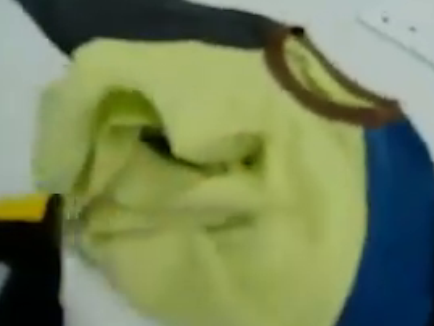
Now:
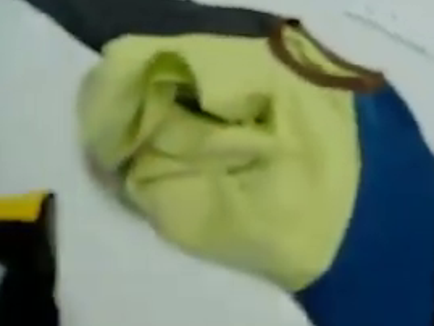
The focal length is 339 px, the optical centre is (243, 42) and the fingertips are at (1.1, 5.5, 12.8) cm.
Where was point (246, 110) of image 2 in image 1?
[231, 152]
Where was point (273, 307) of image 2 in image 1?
out of view
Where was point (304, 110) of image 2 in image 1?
[303, 148]
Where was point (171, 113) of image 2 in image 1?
[134, 158]
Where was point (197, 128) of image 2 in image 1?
[166, 177]
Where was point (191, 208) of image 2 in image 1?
[157, 274]
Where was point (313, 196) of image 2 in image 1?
[308, 261]
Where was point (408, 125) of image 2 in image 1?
[425, 167]
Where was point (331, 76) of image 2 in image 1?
[338, 105]
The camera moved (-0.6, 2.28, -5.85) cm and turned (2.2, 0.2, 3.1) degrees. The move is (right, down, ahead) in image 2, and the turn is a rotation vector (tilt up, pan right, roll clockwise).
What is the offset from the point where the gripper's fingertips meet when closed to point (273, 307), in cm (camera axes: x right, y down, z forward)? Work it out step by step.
In image 1: out of view, so can't triangulate
Depth ≈ 15.8 cm
Right of the camera ≈ 1.8 cm
Down from the camera ≈ 16.0 cm
From the fingertips = (right, down, depth) − fingertips = (1.8, 16.0, 15.8) − (1.1, 5.5, 12.8) = (0.7, 10.5, 3.0) cm
Between the fingers? no
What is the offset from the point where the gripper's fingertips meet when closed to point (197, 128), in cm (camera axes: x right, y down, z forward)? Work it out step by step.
In image 1: (166, 177)
Lens distortion: too large to triangulate
Depth ≈ 22.7 cm
Right of the camera ≈ -3.2 cm
Down from the camera ≈ 5.9 cm
From the fingertips = (right, down, depth) − fingertips = (-3.2, 5.9, 22.7) − (1.1, 5.5, 12.8) = (-4.3, 0.4, 9.9) cm
Between the fingers? no
